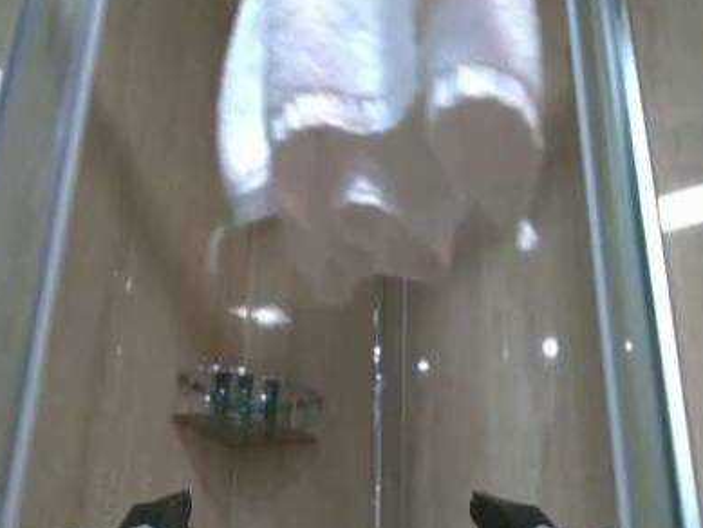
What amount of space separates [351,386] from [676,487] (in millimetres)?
729

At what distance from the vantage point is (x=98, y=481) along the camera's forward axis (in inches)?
38.00

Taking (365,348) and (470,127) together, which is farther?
(365,348)

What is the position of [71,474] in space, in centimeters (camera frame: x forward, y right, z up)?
(92.0, -46.8, -26.2)

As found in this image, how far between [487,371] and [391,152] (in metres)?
0.802

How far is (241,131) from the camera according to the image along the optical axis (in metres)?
0.477

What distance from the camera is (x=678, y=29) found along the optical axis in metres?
1.116

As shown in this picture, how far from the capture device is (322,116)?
13.07 inches

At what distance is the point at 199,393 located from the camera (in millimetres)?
1206

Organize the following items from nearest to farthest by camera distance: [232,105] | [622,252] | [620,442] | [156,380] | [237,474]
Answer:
[232,105] < [620,442] < [622,252] < [156,380] < [237,474]

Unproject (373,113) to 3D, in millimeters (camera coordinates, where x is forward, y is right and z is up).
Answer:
(343, 11, 65)

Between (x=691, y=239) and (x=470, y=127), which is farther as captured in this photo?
(x=691, y=239)

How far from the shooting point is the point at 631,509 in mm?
553

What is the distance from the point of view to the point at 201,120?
1.355m

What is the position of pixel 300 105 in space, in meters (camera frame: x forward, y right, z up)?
(0.331, -0.030, 0.066)

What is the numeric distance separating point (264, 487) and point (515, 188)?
40.95 inches

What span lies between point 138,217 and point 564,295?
0.812 meters

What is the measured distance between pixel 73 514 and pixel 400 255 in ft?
2.536

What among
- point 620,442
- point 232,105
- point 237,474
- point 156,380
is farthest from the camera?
point 237,474

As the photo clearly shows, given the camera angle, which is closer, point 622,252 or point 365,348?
point 622,252

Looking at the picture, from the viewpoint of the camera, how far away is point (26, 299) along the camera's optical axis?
428 millimetres

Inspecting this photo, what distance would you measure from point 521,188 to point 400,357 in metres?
0.847

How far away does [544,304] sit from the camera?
3.566 feet
